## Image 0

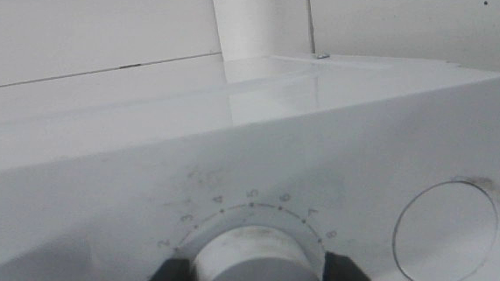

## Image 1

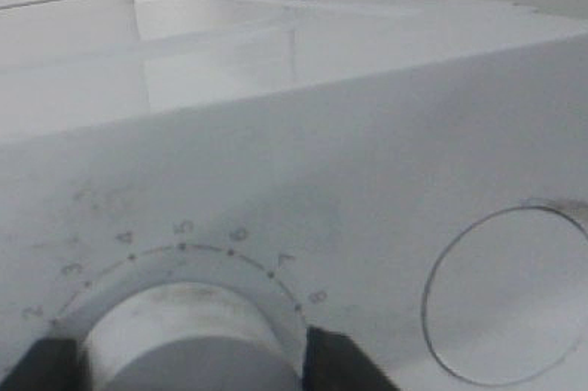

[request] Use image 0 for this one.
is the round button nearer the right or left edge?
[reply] Right
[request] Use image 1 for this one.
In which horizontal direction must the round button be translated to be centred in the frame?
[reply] Left
